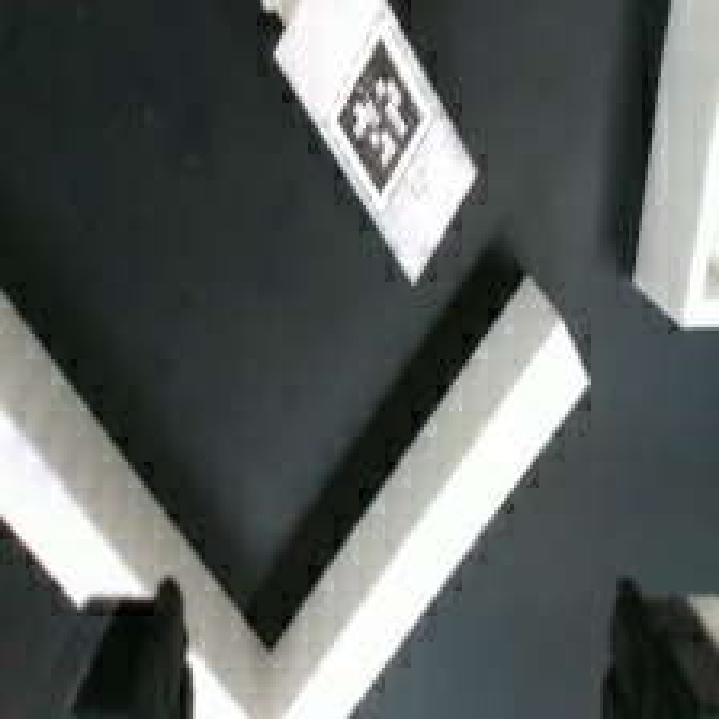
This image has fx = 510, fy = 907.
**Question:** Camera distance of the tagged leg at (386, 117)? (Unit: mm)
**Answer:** Maybe 161 mm.

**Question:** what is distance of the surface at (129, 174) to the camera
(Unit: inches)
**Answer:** Maybe 7.2 in.

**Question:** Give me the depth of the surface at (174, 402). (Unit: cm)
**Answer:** I'd estimate 20.3 cm.

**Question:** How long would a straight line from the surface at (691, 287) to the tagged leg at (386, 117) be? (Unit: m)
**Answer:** About 0.118 m.

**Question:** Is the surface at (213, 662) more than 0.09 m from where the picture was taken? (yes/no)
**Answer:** yes

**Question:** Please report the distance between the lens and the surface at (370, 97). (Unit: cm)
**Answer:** Roughly 15.9 cm from the viewpoint.

